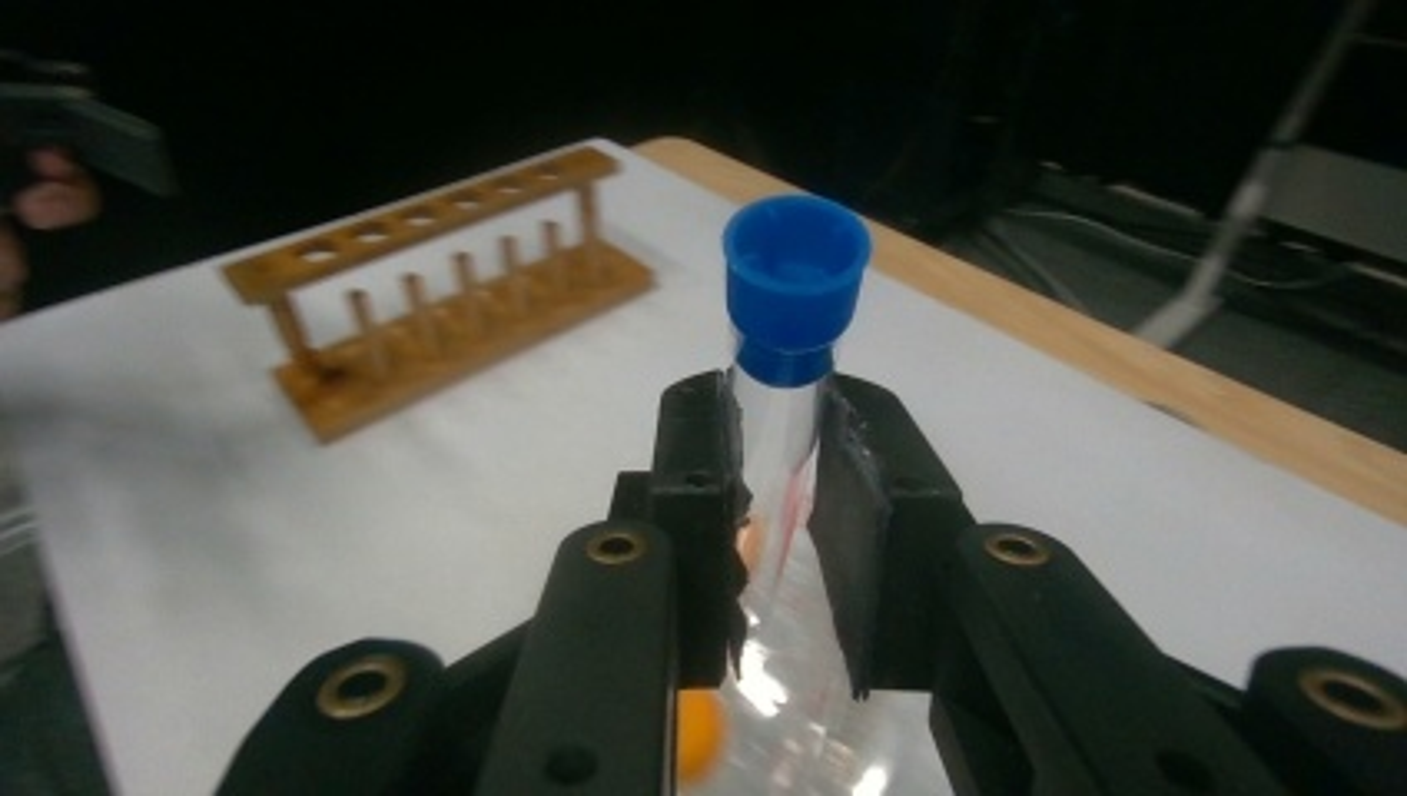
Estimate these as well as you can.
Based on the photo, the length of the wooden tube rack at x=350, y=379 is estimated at 19.6 centimeters.
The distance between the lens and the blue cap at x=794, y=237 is 7.1 centimeters.
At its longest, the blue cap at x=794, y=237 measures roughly 2.0 centimeters.
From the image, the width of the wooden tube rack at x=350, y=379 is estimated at 10.3 centimeters.
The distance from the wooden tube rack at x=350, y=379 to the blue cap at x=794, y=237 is 39.9 centimeters.
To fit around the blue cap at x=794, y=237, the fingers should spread 1.3 centimeters.
